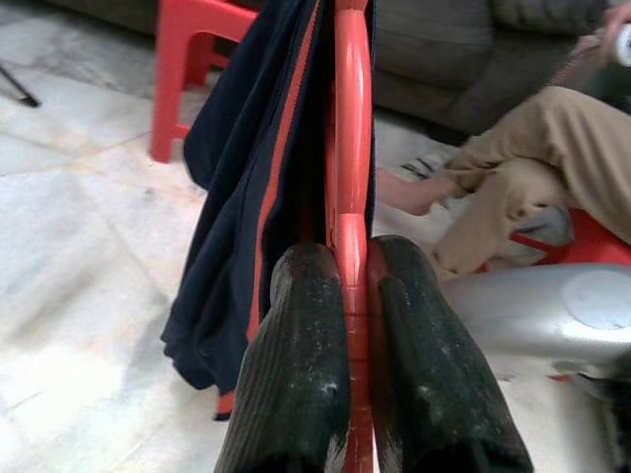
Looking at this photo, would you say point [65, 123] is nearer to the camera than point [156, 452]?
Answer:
No.
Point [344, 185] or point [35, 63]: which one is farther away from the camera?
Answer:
Point [35, 63].
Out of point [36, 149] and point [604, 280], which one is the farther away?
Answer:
Point [36, 149].
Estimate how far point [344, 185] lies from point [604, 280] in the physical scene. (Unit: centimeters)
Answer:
33.7 centimetres.
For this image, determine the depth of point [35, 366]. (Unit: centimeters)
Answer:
71.3 centimetres.
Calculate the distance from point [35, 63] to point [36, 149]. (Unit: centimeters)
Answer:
30.0 centimetres.
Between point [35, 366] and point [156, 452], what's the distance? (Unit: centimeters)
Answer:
26.8 centimetres.
